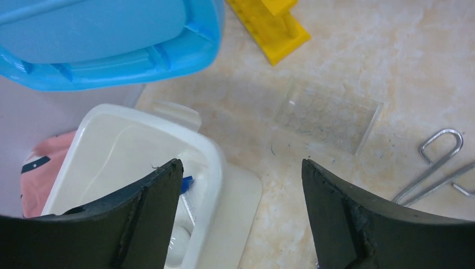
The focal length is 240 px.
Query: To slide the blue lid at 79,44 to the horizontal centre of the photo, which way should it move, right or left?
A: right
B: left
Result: A
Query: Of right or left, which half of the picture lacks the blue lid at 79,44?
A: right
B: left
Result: A
